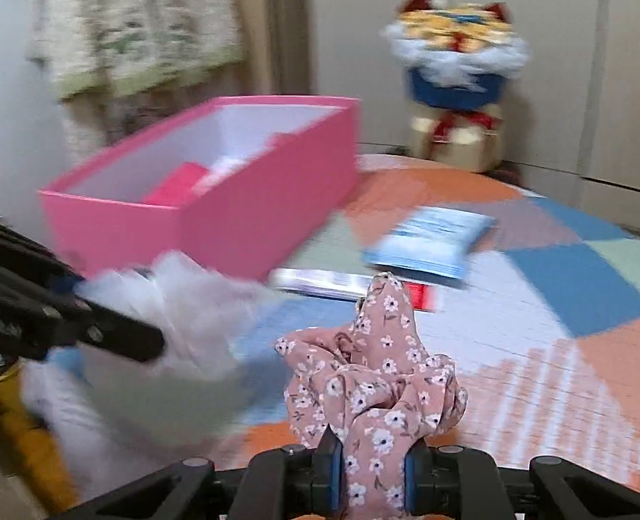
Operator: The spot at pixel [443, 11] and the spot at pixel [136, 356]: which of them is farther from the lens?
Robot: The spot at pixel [443, 11].
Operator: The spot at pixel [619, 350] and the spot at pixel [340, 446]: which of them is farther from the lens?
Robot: The spot at pixel [619, 350].
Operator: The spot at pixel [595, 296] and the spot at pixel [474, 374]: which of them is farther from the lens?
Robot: The spot at pixel [595, 296].
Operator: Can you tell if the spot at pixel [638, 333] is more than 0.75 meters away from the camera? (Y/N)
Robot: N.
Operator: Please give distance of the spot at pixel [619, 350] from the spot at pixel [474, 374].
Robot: Around 0.129 meters.
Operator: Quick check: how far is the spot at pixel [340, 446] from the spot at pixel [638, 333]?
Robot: Around 0.324 meters.
